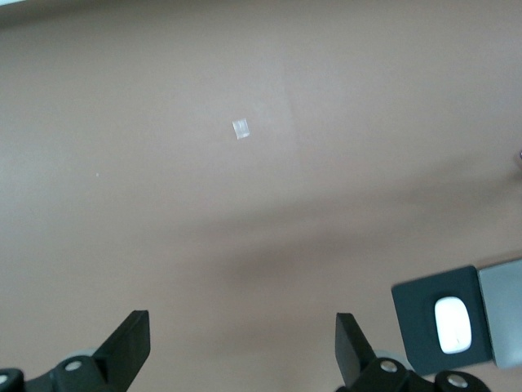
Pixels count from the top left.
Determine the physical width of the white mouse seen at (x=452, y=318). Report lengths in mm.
About 61 mm, judging by the image.
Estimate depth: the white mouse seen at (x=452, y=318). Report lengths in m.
Roughly 0.599 m from the viewpoint.
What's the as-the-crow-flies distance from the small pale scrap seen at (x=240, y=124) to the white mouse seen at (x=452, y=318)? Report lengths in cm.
About 54.1 cm apart.
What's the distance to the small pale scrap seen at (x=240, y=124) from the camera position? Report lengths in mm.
564 mm.
